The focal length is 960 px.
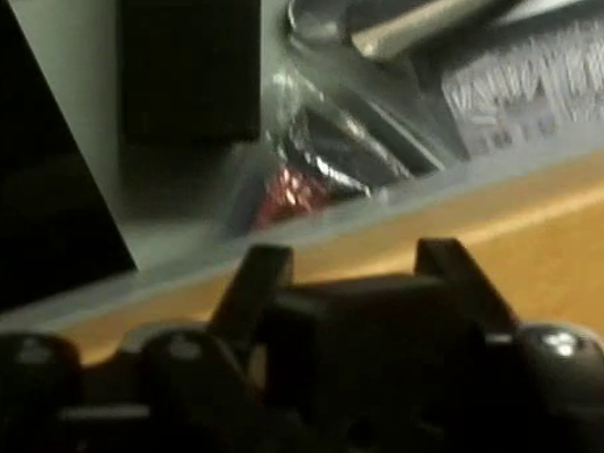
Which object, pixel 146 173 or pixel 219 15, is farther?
pixel 146 173

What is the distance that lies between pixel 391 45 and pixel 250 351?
0.671 ft

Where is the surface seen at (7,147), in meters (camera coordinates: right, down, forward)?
(-0.094, -0.025, 0.297)

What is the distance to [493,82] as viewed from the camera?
341 millimetres

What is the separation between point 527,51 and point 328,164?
3.15 inches

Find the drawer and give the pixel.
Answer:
(75, 41)

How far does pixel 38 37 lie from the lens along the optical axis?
12.96 inches

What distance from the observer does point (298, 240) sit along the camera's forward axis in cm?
24.9

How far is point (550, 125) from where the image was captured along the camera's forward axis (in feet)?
1.141

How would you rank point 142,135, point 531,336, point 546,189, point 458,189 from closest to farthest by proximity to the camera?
1. point 531,336
2. point 546,189
3. point 458,189
4. point 142,135

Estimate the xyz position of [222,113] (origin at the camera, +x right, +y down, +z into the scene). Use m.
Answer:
(-0.026, -0.036, 0.308)

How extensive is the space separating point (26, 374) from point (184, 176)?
0.755 feet

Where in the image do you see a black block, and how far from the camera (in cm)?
(376, 363), 13.6 cm

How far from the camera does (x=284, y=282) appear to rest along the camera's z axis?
154 millimetres

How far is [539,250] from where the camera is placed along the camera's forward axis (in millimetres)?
220

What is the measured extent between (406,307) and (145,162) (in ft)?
0.702

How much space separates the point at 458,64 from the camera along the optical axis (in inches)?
13.26

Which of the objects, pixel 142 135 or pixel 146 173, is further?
pixel 146 173

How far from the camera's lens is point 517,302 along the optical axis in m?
0.220
